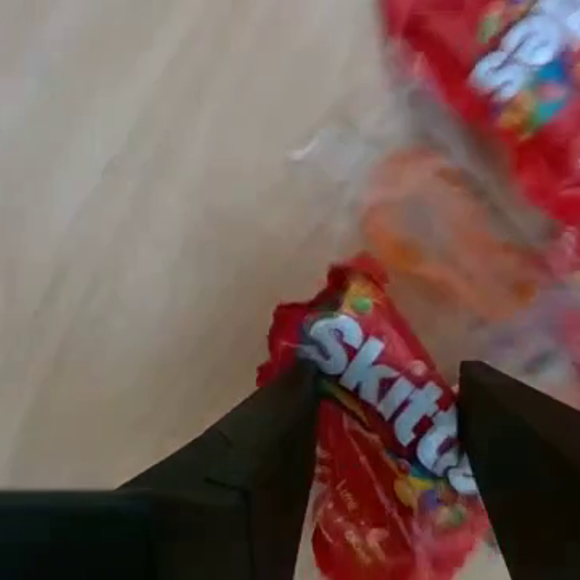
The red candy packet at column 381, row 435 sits 1.4 centimeters from the gripper's fingertips.
